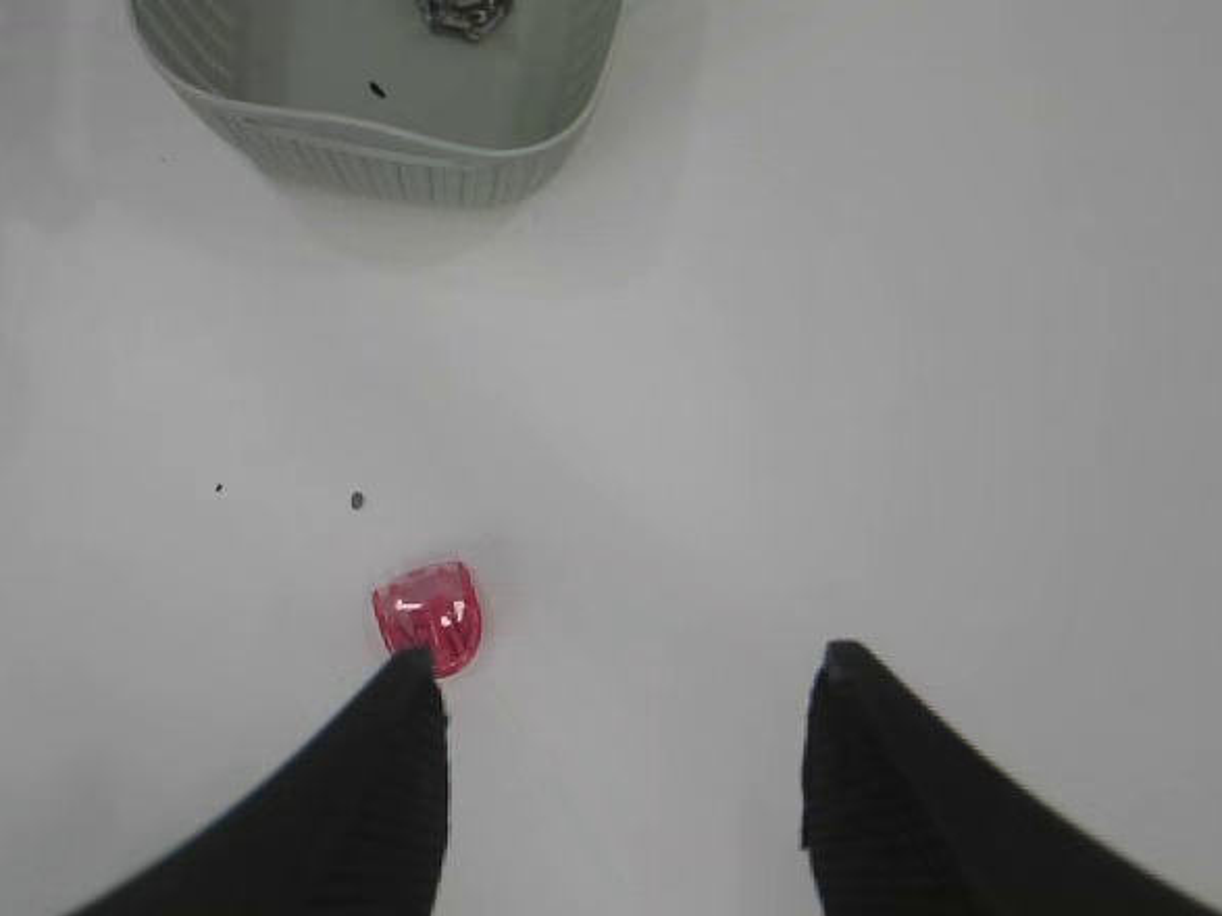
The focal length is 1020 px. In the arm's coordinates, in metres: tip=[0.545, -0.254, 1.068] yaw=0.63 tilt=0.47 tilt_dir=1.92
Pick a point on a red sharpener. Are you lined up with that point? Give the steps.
Red sharpener: pixel (429, 613)
Going straight down, the gripper lands at: (507, 545)
Offset right in the picture ≈ -0.029 m
Offset up in the picture ≈ -0.023 m
Picture right, in the arm's axes = (cos(yaw), sin(yaw)) = (cos(0.63), sin(0.63)) = (0.808, 0.589)
Picture up, in the arm's axes = (-sin(yaw), cos(yaw)) = (-0.589, 0.808)
Move = offset right × picture right + offset up × picture up = -0.029 × (0.808, 0.589) + (-0.023) × (-0.589, 0.808) = (-0.010, -0.036) m
Goal = tip + move = (0.545, -0.254) + (-0.010, -0.036) = (0.535, -0.290) m
Length of the move = √((-0.010)² + (-0.036)²) = 0.037 m
Lined up (within 0.02 m)? 0.037 ≥ 0.02, so no
